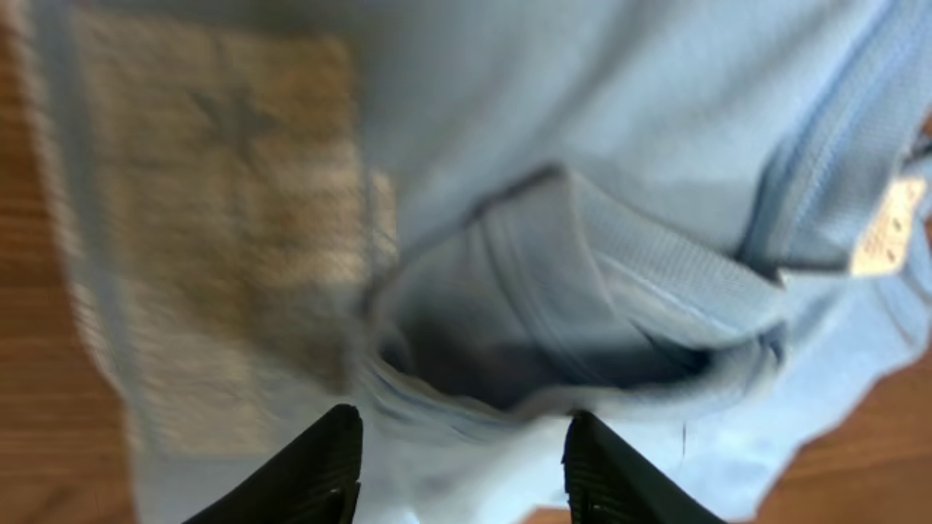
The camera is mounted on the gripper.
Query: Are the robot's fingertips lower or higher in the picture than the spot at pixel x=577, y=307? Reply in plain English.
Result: In the picture, the robot's fingertips appear lower than the spot at pixel x=577, y=307.
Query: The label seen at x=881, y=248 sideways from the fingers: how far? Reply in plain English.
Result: Centering the tool tip on the label seen at x=881, y=248 calls for a sideways translation of 11.1 centimetres to the right.
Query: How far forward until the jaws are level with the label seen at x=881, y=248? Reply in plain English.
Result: The approach-axis offset between the TCP and the label seen at x=881, y=248 is 4.3 centimetres.
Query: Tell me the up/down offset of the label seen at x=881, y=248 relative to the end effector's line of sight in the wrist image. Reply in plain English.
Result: In the wrist camera image, the vertical offset of the label seen at x=881, y=248 from the gripper's pointing line is 2.1 centimetres up.
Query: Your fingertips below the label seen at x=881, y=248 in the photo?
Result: Yes.
